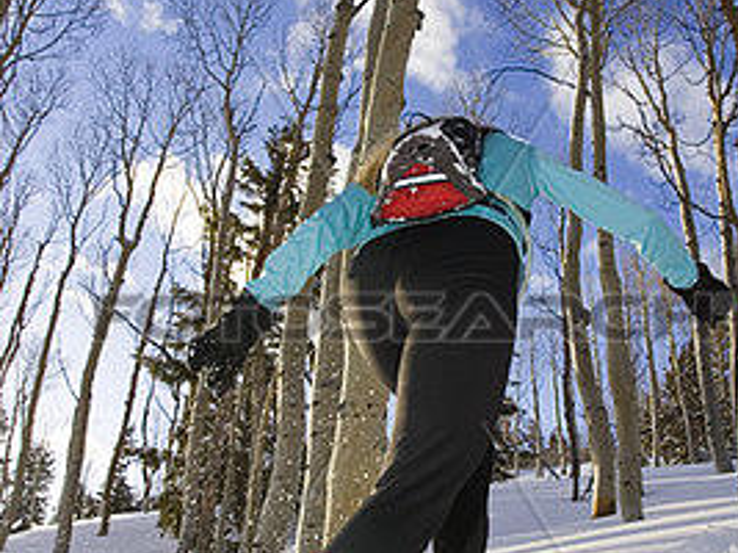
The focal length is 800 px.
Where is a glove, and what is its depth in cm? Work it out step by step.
Location: (230, 344)
Endpoints: (205, 377), (258, 302)
Span in the image = sqrt((258 - 205)^2 + (377 - 302)^2) = 92 px
Physical span ≈ 21.5 cm
Distance = focal length * physical span / span in the image = 800 * 21.5 / 92 = 187.0 cm
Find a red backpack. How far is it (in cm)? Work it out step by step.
Location: (432, 172)
Endpoints: (371, 219), (485, 128)
Span in the image = sqrt((485 - 371)^2 + (219 - 128)^2) = 146 px
Physical span ≈ 28.9 cm
Distance = focal length * physical span / span in the image = 800 * 28.9 / 146 = 158.4 cm
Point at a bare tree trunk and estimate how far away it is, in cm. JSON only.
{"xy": [333, 272], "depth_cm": 451.5}
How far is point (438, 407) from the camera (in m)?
1.340
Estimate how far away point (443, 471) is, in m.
1.306
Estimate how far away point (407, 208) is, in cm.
158.3
